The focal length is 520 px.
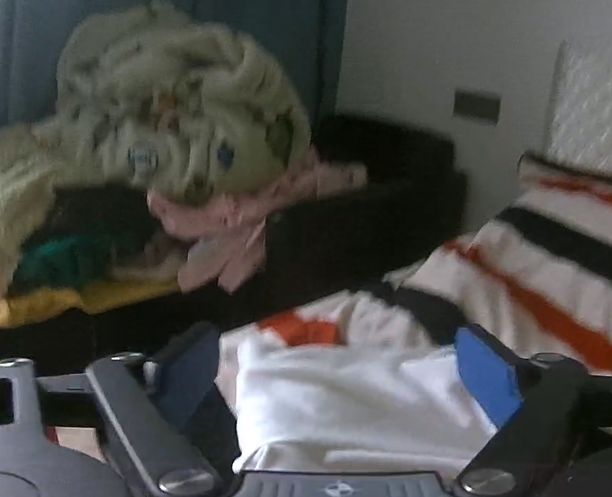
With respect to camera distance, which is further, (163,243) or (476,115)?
(476,115)

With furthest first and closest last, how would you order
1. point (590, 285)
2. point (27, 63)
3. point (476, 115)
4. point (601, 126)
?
point (476, 115), point (27, 63), point (601, 126), point (590, 285)

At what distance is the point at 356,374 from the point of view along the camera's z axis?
1.912ft

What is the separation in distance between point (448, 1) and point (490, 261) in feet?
3.270

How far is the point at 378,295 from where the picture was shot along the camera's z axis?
2.730 feet

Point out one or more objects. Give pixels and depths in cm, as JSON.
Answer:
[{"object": "dark seat", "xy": [370, 204], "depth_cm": 130.1}]

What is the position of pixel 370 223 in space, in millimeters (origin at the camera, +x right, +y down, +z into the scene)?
(165, -63, 1317)

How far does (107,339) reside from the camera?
1.163 meters

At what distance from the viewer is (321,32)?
185.2 cm

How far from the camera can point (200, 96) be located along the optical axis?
1273 mm

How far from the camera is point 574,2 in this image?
1.133 m

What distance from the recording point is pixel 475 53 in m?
1.443

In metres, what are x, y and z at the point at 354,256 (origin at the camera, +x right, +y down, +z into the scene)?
(0.124, 0.020, 1.320)

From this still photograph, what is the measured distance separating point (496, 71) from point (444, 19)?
269 millimetres

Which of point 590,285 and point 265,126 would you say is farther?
point 265,126

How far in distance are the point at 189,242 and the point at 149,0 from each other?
83.3 cm

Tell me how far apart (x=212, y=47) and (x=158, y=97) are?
0.678 ft

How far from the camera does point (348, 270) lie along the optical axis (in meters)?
1.331
